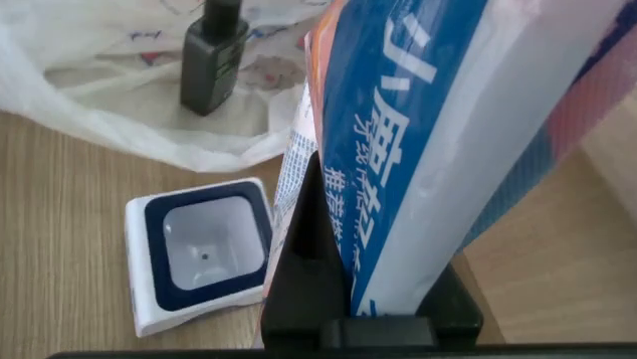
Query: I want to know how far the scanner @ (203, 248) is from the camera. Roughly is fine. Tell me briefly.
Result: The range from the camera to the scanner @ (203, 248) is 10 inches.
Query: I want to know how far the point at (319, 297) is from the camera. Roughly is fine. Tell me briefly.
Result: The range from the camera to the point at (319, 297) is 3 inches.
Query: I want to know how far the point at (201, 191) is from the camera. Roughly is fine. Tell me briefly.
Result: The range from the camera to the point at (201, 191) is 10 inches.
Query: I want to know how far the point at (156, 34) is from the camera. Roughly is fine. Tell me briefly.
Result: The range from the camera to the point at (156, 34) is 14 inches.
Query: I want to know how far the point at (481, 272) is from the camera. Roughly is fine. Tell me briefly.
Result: The range from the camera to the point at (481, 272) is 16 inches.
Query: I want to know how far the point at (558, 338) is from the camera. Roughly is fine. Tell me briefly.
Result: The range from the camera to the point at (558, 338) is 13 inches.
